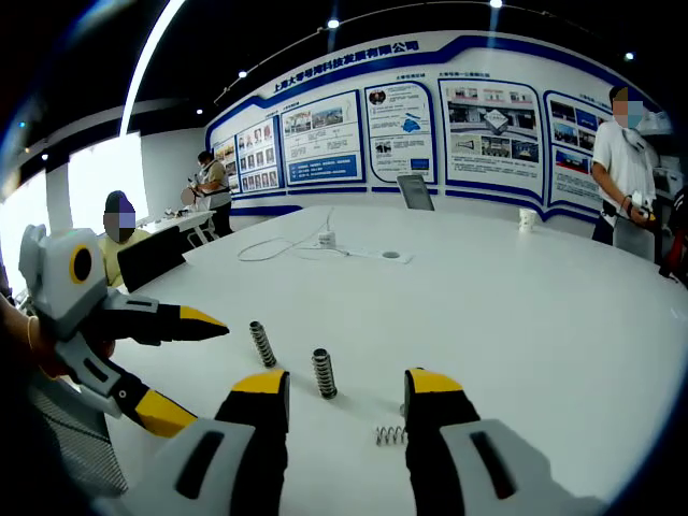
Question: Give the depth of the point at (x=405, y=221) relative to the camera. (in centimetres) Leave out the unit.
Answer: 79.3

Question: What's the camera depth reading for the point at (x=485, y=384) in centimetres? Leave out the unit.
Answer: 17.4

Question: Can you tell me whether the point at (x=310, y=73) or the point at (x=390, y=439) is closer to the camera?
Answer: point at (x=390, y=439)

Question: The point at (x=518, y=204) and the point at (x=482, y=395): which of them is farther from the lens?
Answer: point at (x=518, y=204)

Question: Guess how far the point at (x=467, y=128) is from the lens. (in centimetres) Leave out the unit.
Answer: 153.2

